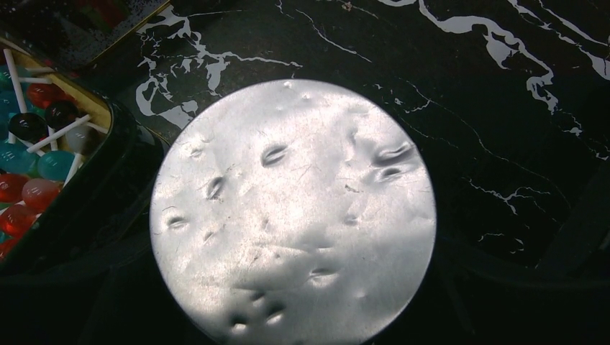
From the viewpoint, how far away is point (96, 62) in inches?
6.72

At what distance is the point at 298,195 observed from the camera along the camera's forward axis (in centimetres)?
7.9

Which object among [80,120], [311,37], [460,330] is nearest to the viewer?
[460,330]

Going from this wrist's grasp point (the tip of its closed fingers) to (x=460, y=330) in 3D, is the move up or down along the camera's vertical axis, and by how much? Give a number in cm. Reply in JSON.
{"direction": "down", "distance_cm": 1.8}

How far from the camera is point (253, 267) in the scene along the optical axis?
74 mm

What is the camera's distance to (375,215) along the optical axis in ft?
0.257

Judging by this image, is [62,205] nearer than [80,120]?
Yes

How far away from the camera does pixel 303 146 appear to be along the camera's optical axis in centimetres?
8.3

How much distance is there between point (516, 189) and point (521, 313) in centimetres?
13.0

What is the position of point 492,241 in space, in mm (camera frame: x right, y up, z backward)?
(95, -32, -152)

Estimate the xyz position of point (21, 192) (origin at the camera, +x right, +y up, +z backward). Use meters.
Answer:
(-0.128, -0.008, -0.142)

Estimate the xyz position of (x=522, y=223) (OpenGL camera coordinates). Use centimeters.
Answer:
(11.2, -2.4, -15.4)

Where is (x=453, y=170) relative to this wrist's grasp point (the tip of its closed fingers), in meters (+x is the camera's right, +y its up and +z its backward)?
(0.082, 0.020, -0.010)

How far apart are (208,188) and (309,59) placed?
119 mm

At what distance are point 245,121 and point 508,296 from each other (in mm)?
71

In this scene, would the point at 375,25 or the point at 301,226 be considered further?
the point at 375,25

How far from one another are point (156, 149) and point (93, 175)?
0.036 meters

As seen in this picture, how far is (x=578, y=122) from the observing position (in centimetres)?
16.7

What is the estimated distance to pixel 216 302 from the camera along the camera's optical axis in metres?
0.074

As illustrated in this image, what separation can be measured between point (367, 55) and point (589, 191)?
0.136m

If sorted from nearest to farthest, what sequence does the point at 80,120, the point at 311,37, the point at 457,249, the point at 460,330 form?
1. the point at 460,330
2. the point at 457,249
3. the point at 80,120
4. the point at 311,37

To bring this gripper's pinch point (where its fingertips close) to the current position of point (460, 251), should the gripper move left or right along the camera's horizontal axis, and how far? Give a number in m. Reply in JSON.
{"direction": "right", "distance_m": 0.050}

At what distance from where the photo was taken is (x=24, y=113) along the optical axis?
14.6 centimetres

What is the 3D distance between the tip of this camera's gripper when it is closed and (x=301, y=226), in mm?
73

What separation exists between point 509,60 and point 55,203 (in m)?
0.226

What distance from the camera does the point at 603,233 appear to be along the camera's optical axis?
15.6 centimetres
